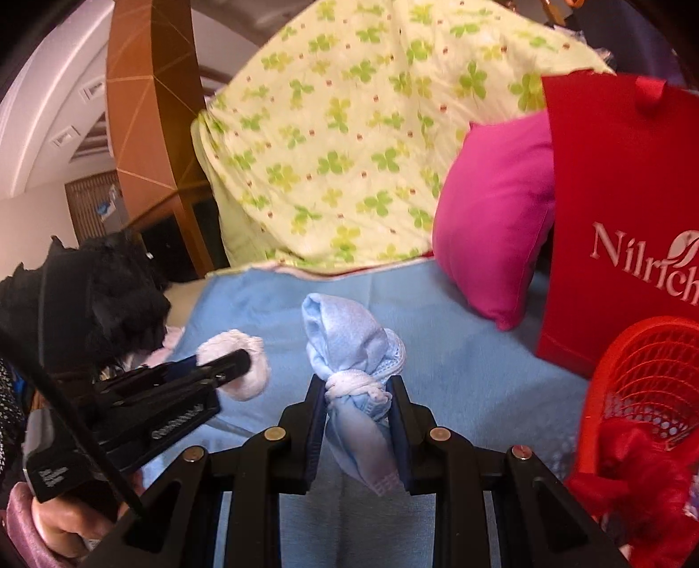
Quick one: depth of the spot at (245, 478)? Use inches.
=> 2.0 inches
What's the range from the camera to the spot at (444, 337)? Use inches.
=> 15.1 inches
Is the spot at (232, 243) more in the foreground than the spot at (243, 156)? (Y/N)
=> N
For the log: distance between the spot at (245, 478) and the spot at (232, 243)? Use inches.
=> 46.9 inches
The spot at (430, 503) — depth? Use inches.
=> 6.8 inches
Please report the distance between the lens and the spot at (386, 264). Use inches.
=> 30.6 inches
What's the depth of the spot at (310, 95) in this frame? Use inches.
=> 33.7 inches
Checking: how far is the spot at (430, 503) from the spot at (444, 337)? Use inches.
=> 9.8 inches
